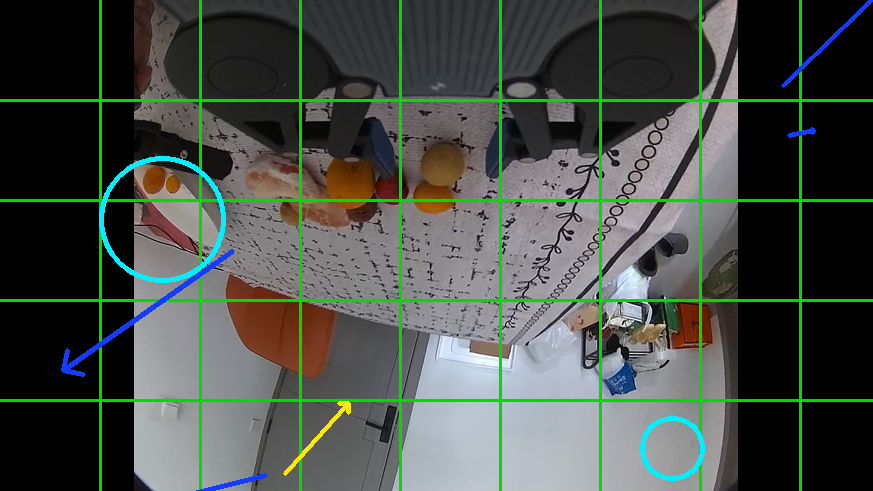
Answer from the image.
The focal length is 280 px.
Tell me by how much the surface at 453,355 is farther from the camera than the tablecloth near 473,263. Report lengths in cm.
130.8
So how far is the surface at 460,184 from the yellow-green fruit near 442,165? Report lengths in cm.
3.7
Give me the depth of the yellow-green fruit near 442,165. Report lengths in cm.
15.9
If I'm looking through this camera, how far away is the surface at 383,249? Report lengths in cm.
27.8
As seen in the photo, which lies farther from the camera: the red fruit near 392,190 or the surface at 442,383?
surface at 442,383
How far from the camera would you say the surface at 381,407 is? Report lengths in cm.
139.9
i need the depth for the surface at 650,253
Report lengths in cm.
122.3
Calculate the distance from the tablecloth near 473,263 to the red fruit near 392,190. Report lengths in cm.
11.9
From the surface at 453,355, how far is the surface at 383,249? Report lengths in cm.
147.6
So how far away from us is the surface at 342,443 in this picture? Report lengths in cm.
125.3
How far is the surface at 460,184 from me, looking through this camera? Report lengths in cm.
19.3
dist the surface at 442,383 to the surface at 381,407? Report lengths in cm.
39.3
